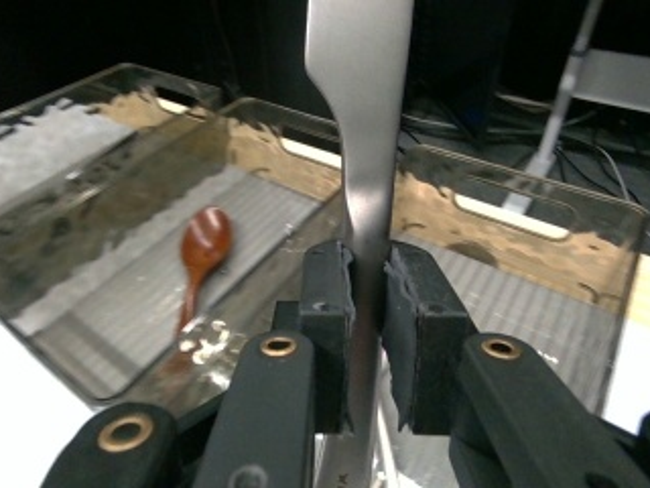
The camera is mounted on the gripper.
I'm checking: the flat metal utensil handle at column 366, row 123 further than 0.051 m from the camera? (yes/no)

Yes

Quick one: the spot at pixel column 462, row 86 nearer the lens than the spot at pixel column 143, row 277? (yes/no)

No

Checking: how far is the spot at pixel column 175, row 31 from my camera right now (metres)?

Relative to the camera, the spot at pixel column 175, row 31 sits at a depth of 1.359 m.

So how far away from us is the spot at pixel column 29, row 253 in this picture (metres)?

The camera sees the spot at pixel column 29, row 253 at a depth of 0.296 m.

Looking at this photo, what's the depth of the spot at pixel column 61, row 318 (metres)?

The photo places the spot at pixel column 61, row 318 at a depth of 0.319 m.

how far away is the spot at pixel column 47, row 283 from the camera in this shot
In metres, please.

The spot at pixel column 47, row 283 appears at a camera distance of 0.314 m.

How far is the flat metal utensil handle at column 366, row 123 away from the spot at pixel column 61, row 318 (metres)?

The estimated distance from the spot at pixel column 61, row 318 to the flat metal utensil handle at column 366, row 123 is 0.314 m.

